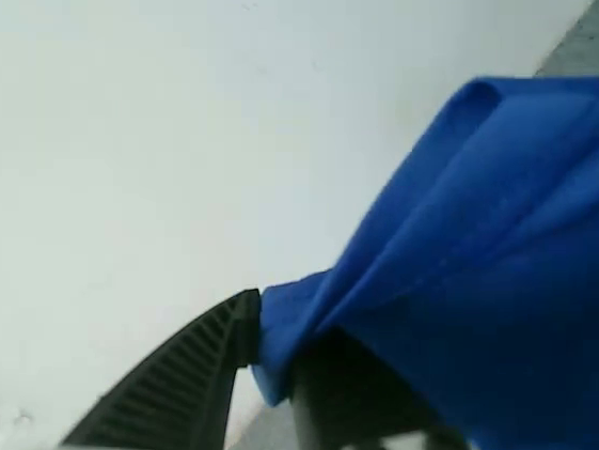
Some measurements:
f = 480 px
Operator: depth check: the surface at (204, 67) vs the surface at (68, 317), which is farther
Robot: I'd go with the surface at (68, 317).
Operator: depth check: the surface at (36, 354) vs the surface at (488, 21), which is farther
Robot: I'd go with the surface at (36, 354).
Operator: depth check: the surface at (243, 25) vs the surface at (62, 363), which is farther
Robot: I'd go with the surface at (62, 363).
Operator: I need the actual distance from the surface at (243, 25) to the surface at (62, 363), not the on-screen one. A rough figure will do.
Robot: Just about 292 millimeters.
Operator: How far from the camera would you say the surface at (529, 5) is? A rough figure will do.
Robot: 318 millimeters from the camera.
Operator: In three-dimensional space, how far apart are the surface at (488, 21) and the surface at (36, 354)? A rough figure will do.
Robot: It comes to 404 millimeters.
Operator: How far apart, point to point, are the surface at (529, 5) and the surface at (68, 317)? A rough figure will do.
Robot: 389 millimeters
